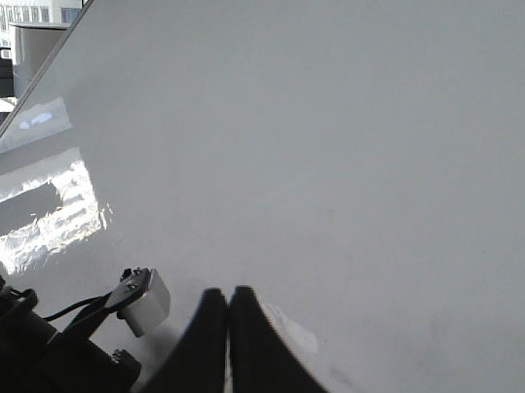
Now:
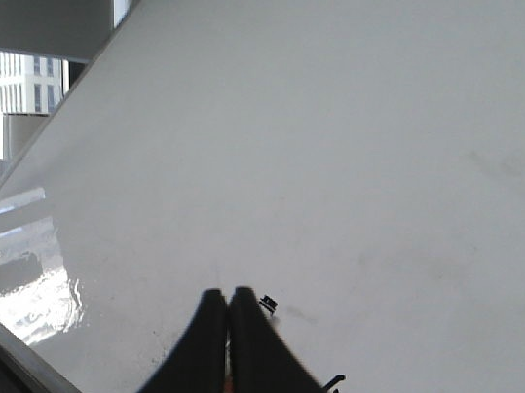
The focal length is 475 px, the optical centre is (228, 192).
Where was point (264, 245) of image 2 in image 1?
[305, 272]
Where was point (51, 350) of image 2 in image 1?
hidden
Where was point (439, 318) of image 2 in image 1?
out of view
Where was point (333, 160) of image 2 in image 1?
[404, 171]
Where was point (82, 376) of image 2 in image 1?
hidden
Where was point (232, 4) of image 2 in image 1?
out of view
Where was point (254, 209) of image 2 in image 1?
[295, 218]
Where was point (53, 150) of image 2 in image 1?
[64, 85]
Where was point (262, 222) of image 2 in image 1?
[304, 239]
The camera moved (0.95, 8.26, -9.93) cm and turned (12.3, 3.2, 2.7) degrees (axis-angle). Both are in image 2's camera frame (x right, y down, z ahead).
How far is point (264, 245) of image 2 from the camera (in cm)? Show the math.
In image 1: (305, 272)
Lens distortion: small
Corrected for the turn = (305, 272) rotated by (-12.3, -3.2, -2.7) degrees = (288, 378)
Parallax in y = 378 - 245 = 133 px
Pixels from centre = 378 - 192 = 186 px
Depth = (focal length * move down - pixels from centre * move ahead) / parallax = (475 * 8.26 - 186 * (-9.93)) / 133 = (3923.5 - (-1846.98)) / 133 = 5770.48 / 133 = 43.4 cm
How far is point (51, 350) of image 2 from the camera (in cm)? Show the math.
In image 1: hidden, so can't triangulate
Estimated depth ~ 53.6 cm
